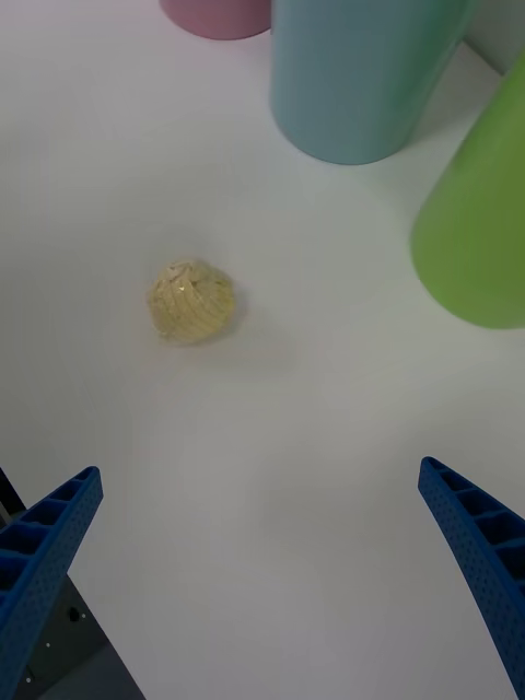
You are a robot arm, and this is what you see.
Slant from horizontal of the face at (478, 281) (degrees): 88
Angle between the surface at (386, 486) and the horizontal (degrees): 0
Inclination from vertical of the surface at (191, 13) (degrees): 0
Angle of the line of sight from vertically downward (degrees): 13
